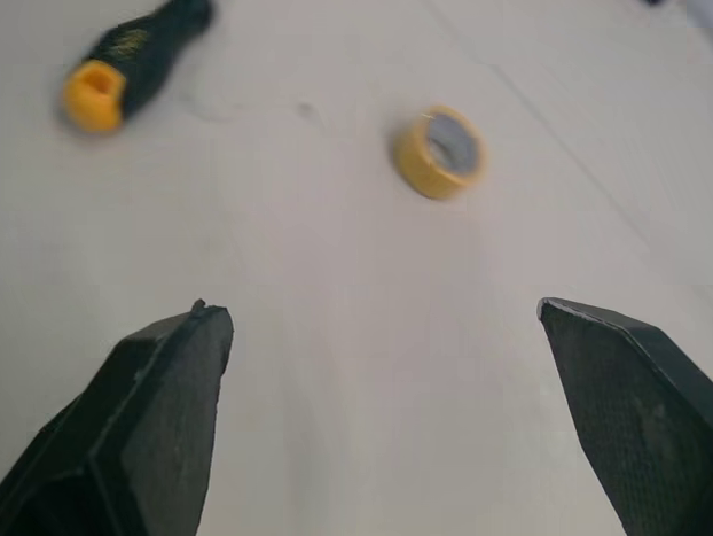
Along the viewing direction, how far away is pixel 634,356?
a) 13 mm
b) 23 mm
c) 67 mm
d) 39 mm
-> c) 67 mm
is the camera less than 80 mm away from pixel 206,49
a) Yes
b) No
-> b) No
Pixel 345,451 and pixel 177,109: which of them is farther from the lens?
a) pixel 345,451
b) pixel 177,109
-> b) pixel 177,109
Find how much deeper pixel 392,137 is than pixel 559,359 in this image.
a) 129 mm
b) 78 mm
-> a) 129 mm
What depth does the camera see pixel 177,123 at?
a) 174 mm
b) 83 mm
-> a) 174 mm
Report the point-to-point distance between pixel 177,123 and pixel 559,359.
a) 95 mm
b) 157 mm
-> b) 157 mm
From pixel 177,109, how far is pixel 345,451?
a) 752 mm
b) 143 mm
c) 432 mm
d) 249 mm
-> b) 143 mm
